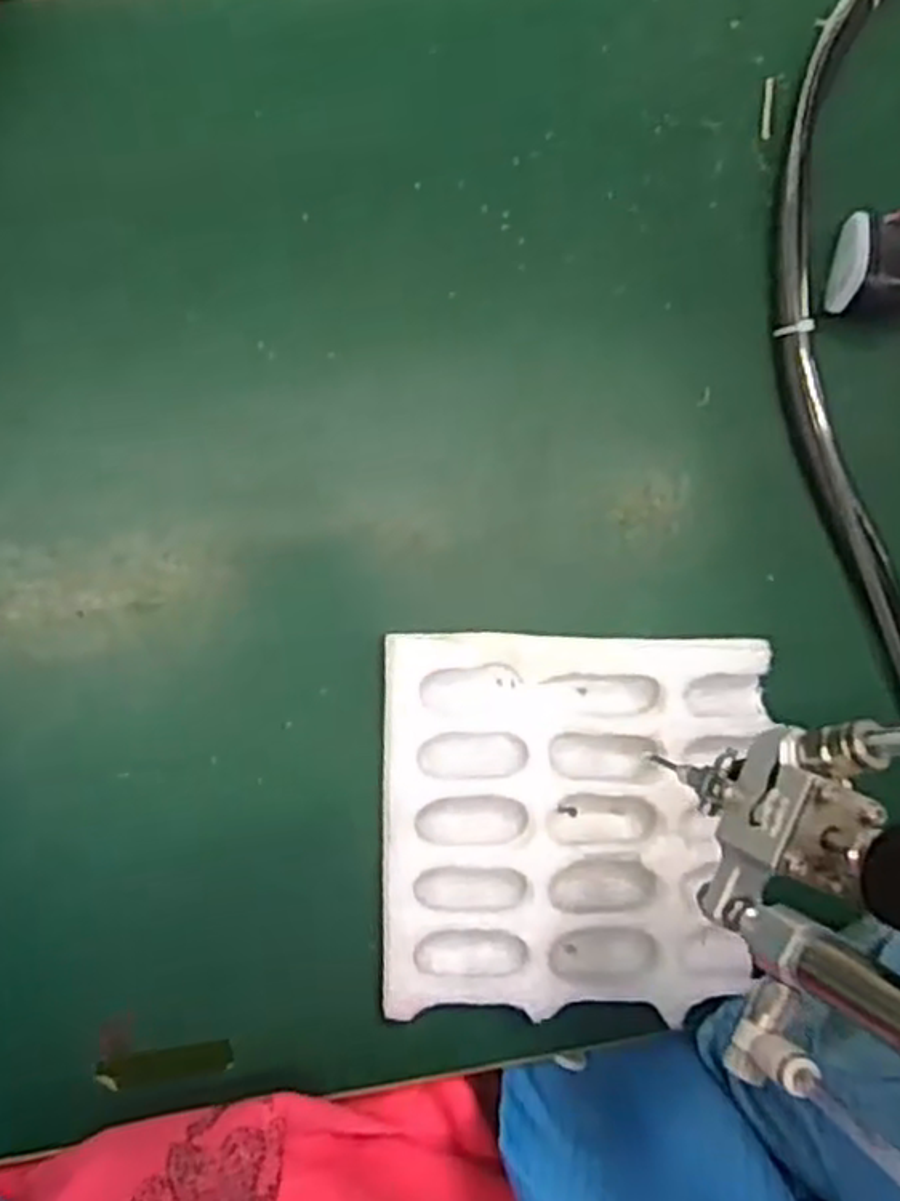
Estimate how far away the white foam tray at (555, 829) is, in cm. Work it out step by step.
Edges: (542, 634), (542, 1022)
True span: about 13.5 cm
Span in the image = 1022 - 634 = 388 px
Focal length: about 1000 px
Distance from the camera = focal length * true span / span in the image = 1000 * 13.5 / 388 = 34.8 cm
